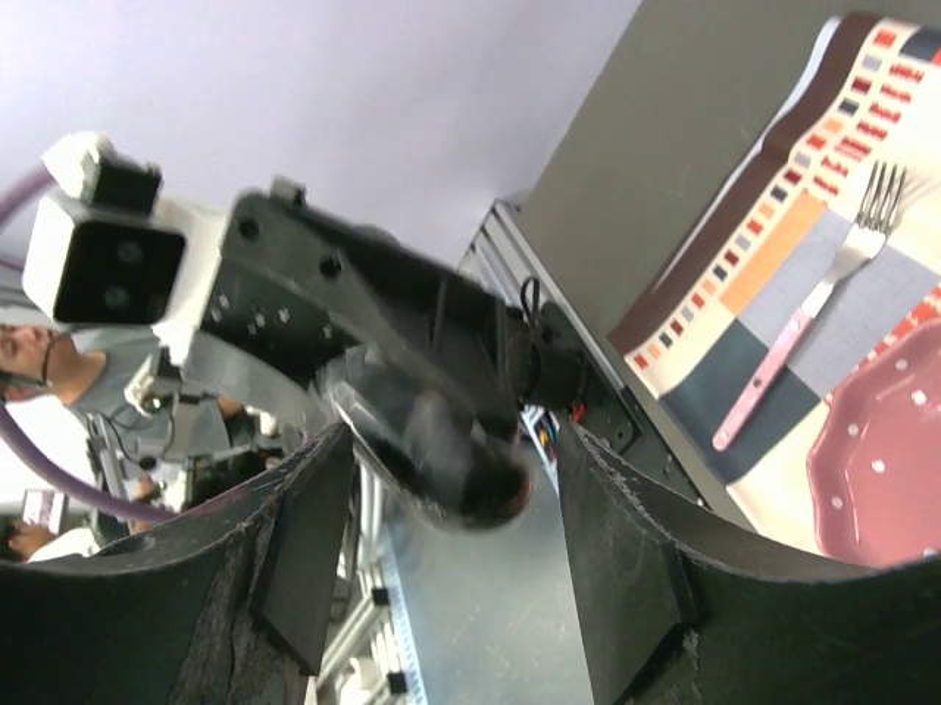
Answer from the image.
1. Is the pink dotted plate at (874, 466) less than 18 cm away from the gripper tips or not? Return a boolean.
False
